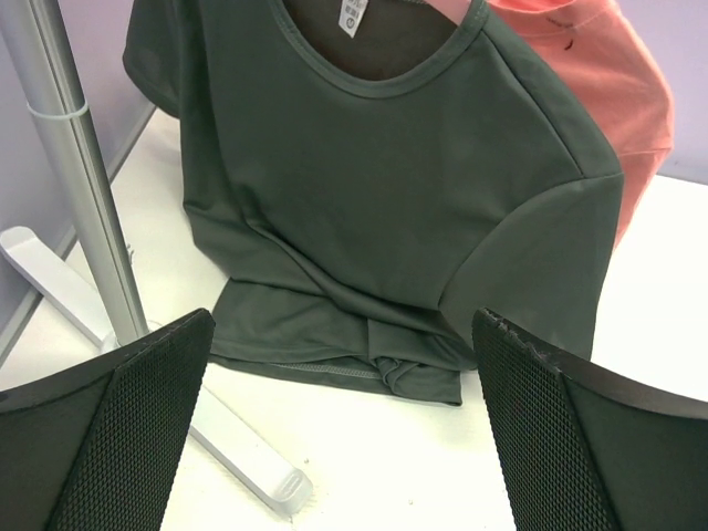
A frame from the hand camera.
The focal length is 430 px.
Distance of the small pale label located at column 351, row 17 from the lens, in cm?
30.1 centimetres.
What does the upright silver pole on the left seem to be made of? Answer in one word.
Metal
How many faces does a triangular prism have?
A triangular prism has five faces.
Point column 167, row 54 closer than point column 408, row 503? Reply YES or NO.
NO.
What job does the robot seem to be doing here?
It seems to be handling shirts hung near a rack, perhaps to hang them up or take them down.
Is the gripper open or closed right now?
The gripper is open, with a wide gap between its two fingers.
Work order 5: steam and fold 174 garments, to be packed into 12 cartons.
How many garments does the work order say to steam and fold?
The work order says to steam and fold 174 garments.
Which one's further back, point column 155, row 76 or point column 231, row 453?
Point column 155, row 76.
